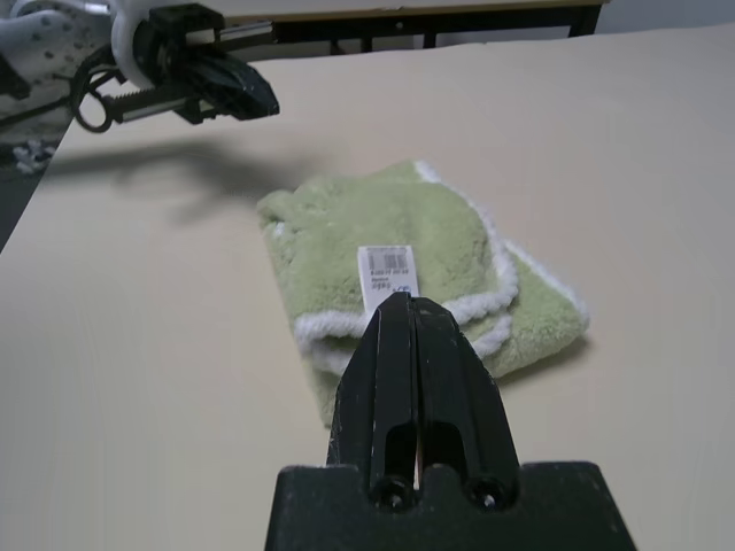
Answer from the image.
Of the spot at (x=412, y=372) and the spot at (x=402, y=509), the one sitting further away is the spot at (x=412, y=372).
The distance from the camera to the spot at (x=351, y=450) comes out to 7.3 centimeters.
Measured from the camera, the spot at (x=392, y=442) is 7.4 centimeters away.
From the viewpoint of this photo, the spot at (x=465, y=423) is 7.5 centimeters away.
